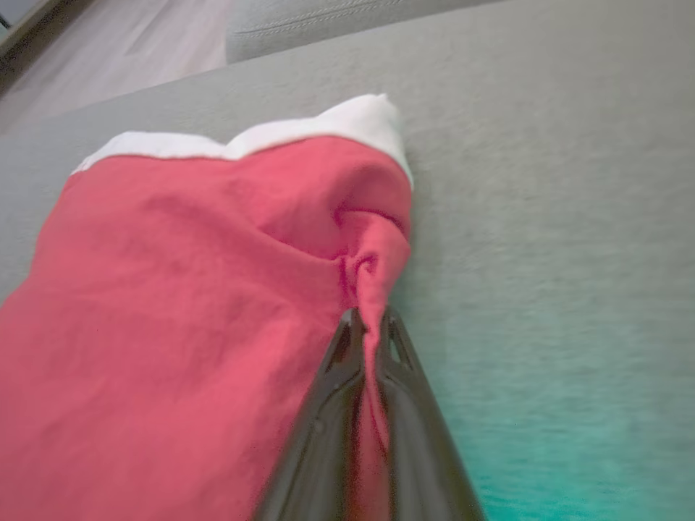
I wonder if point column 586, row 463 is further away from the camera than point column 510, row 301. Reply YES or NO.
NO
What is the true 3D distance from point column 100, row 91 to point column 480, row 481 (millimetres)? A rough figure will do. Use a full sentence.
Point column 480, row 481 lies at a distance from point column 100, row 91 of about 1789 millimeters.
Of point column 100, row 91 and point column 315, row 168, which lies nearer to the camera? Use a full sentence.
Of point column 100, row 91 and point column 315, row 168, the one in front from the camera's view is point column 315, row 168.
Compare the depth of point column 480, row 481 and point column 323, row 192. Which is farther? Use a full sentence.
Between point column 480, row 481 and point column 323, row 192, the object deeper in the scene is point column 323, row 192.
